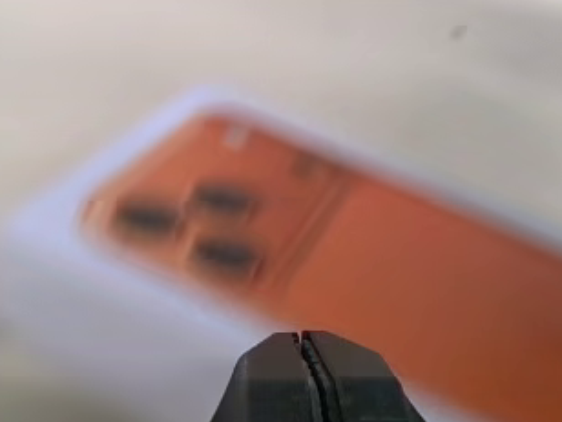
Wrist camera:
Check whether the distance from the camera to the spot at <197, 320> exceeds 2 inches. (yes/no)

yes

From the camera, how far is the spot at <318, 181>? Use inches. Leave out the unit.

6.2

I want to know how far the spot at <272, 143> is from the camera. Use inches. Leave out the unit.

6.6

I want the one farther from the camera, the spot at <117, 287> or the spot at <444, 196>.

spot at <444, 196>

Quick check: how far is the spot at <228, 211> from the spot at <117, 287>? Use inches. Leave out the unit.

1.1

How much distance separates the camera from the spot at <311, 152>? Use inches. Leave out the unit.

6.5

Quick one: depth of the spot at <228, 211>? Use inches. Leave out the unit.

5.8

